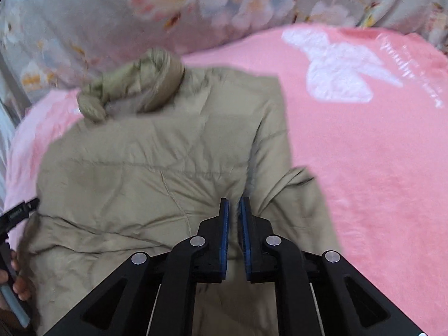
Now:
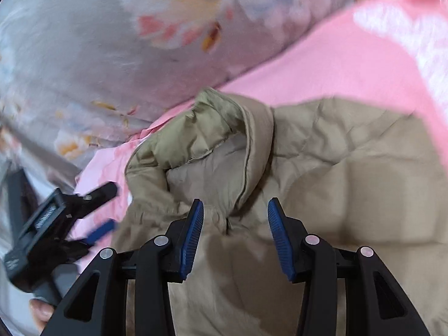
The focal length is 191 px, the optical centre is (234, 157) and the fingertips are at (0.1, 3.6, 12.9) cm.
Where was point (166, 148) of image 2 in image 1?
[112, 83]
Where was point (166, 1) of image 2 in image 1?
out of view
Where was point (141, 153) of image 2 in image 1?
[94, 85]
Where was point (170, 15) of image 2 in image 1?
out of view
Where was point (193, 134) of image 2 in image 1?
[134, 78]
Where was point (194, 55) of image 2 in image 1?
[157, 31]
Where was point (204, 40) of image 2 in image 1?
[166, 22]
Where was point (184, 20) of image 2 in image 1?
[160, 4]
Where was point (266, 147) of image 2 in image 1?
[173, 80]
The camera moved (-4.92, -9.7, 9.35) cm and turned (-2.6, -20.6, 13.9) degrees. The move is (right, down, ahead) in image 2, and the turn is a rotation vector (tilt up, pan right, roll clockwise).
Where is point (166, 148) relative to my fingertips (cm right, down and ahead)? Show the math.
Match in image 1: (112, 83)
Lens distortion: too large to triangulate
Depth by eye ≈ 26.2 cm
Right of the camera ≈ -9.8 cm
Down from the camera ≈ -1.3 cm
From the fingertips = (right, down, depth) - fingertips = (-9.8, -1.3, 26.2) - (0.1, 3.6, 12.9) = (-9.9, -4.9, 13.3) cm
If I closed now, would that point be between the fingertips? no
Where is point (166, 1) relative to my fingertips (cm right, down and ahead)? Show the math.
Match in image 1: out of view, so can't triangulate
Depth by eye ≈ 17.8 cm
Right of the camera ≈ -9.1 cm
Down from the camera ≈ -20.8 cm
From the fingertips = (right, down, depth) - fingertips = (-9.1, -20.8, 17.8) - (0.1, 3.6, 12.9) = (-9.2, -24.4, 4.9) cm
If I closed now, would that point be between the fingertips? no
